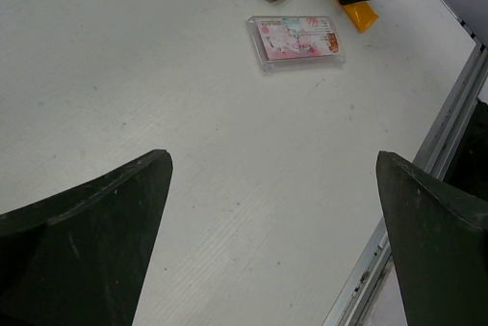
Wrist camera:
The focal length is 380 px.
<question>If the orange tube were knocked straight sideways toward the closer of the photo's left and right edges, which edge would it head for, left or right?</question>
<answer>Right</answer>
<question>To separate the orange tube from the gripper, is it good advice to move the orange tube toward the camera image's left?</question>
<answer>No</answer>
